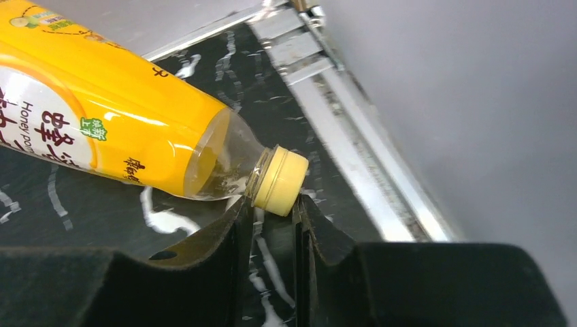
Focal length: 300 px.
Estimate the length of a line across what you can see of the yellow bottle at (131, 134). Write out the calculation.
Physical size ≈ 5.1 cm
Edges: (113, 178), (161, 68)
Apparent size = √((161 − 113)² + (178 − 68)²) = 120 px
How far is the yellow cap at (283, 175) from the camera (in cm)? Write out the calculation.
Physical size ≈ 2.9 cm
Edges: (269, 211), (293, 152)
Apparent size = √((293 − 269)² + (211 − 152)²) = 64 px
Depth = focal length × physical size ÷ apparent size = 300 × 2.9 ÷ 64 = 13.6 cm
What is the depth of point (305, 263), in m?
0.084
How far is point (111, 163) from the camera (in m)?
0.121
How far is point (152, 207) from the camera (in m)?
0.173
